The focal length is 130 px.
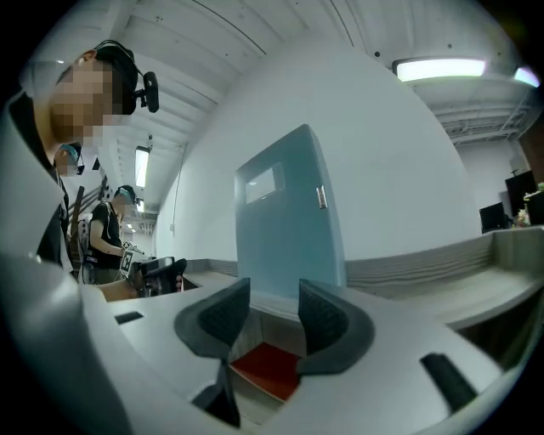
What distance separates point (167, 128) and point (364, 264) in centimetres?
243.2

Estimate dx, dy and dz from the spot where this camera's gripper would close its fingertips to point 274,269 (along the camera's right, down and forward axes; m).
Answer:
(0.009, 0.045, 0.115)

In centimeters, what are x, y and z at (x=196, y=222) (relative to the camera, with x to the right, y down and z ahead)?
(-50.7, 4.2, 78.1)

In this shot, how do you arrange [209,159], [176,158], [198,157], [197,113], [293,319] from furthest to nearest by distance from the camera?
[176,158]
[197,113]
[198,157]
[209,159]
[293,319]

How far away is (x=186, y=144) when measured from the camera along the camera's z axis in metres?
1.730

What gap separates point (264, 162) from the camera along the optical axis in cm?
27.5

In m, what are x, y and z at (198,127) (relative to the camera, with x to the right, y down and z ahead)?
(-1.006, -1.191, 1.390)

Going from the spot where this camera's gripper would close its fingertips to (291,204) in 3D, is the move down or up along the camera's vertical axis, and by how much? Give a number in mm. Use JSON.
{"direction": "up", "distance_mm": 73}

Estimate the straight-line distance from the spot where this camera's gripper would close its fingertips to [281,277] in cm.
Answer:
11.8

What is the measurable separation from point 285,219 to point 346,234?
0.132m

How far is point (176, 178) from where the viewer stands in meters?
1.693

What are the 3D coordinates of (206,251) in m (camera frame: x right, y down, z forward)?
(-0.359, 0.194, 0.631)

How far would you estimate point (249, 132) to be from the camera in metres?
0.532

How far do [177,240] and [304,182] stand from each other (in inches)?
56.29

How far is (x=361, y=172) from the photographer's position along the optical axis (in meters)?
0.233

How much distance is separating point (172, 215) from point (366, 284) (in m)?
1.935

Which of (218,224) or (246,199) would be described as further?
(218,224)

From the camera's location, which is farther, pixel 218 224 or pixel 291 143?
pixel 218 224

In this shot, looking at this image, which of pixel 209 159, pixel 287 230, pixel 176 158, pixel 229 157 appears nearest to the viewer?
pixel 287 230

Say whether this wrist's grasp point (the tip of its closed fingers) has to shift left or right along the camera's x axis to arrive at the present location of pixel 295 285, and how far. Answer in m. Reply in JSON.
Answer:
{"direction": "right", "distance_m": 0.043}

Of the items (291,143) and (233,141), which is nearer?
(291,143)

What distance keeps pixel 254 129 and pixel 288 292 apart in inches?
24.15

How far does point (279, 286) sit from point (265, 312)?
5.0cm

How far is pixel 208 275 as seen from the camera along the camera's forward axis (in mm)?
426

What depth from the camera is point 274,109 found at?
1.466 feet

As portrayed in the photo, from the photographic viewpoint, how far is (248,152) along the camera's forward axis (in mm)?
502

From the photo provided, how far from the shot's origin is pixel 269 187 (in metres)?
0.255
